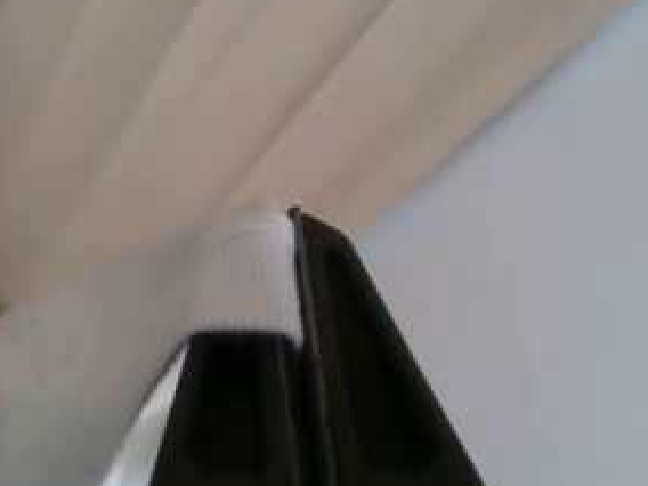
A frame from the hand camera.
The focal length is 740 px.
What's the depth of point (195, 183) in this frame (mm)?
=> About 1039 millimeters.
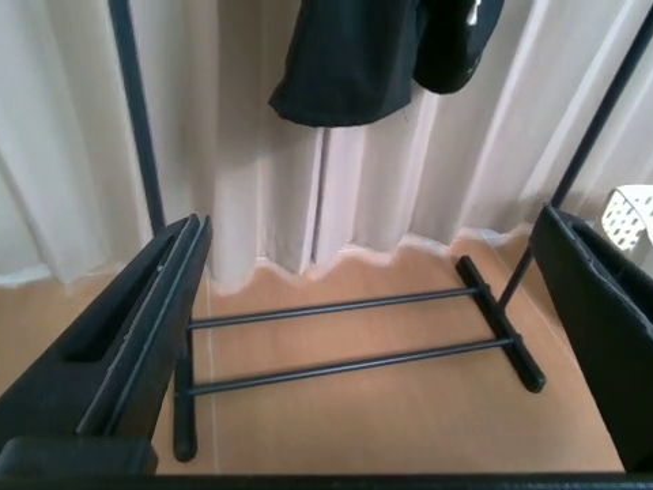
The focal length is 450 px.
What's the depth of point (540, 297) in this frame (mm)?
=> About 1209 millimeters.
